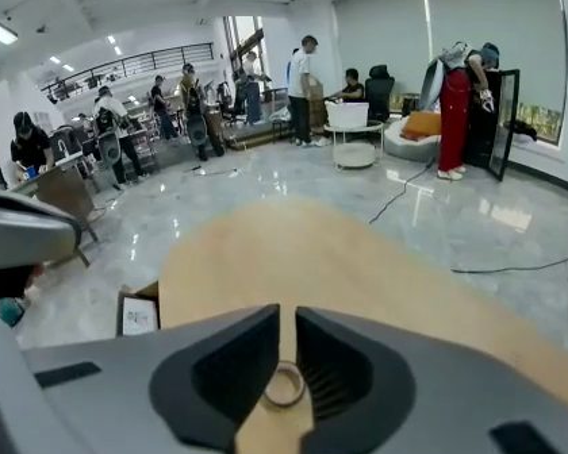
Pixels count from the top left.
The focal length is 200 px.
**What's the range from the camera to point column 245, row 165?
a. 0.55 m
b. 0.26 m
c. 2.57 m
d. 1.19 m**
c

**What's the range from the camera to point column 283, row 103?
a. 4.04 m
b. 8.23 m
c. 34.29 m
d. 16.80 m**
a

**What's the range from the camera to point column 246, row 289?
a. 0.97 m
b. 0.60 m
c. 0.38 m**
c

**What's the range from the camera to point column 345, row 42?
a. 1.27 m
b. 0.61 m
c. 2.67 m**
c

**What's the range from the camera to point column 327, row 196?
a. 3.34 m
b. 7.10 m
c. 15.08 m
d. 1.57 m**
d

**What's the range from the camera to point column 238, row 160?
a. 0.68 m
b. 1.09 m
c. 2.84 m
d. 1.76 m**
c

**Can you tell how far point column 142, row 134 is from the camera?
a. 5.82 m
b. 2.70 m
c. 12.56 m**
b

